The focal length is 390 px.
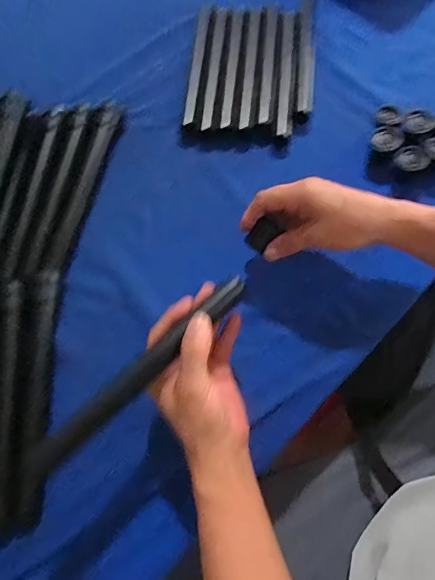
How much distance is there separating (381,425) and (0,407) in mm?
437

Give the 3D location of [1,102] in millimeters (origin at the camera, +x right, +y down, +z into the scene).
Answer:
(-261, -229, 505)

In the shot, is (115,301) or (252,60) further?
(252,60)

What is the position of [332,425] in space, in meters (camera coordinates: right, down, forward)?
(0.149, 0.175, 0.498)

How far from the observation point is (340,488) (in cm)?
45.9

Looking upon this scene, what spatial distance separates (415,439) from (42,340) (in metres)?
0.451

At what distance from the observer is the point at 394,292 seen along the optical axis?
1.379 ft

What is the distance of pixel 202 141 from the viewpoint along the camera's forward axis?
525 mm

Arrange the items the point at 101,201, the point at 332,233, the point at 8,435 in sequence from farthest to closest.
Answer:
1. the point at 101,201
2. the point at 8,435
3. the point at 332,233

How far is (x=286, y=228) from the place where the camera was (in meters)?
0.396

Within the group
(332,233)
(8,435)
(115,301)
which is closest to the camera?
(332,233)

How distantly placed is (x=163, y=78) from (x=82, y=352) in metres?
0.397

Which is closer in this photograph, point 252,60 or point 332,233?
point 332,233

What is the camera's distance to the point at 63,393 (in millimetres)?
441

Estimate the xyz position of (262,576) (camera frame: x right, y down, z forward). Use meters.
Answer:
(0.035, 0.219, 0.298)

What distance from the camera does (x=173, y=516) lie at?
0.380 metres

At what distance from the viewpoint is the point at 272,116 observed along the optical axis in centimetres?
51.0

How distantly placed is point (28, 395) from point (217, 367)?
0.214 m

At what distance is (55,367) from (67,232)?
167 millimetres

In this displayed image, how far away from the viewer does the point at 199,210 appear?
1.677ft

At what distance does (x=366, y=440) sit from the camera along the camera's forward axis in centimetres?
47.2

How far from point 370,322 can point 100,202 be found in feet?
1.215

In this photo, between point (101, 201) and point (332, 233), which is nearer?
point (332, 233)
